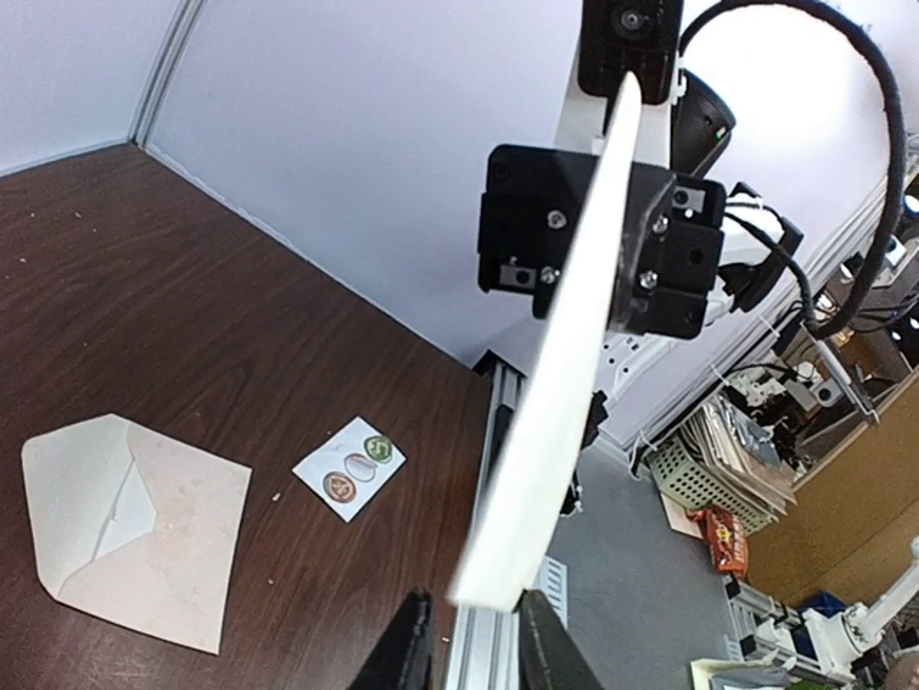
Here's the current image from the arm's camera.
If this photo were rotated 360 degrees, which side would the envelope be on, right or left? left
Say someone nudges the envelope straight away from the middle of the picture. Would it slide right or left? left
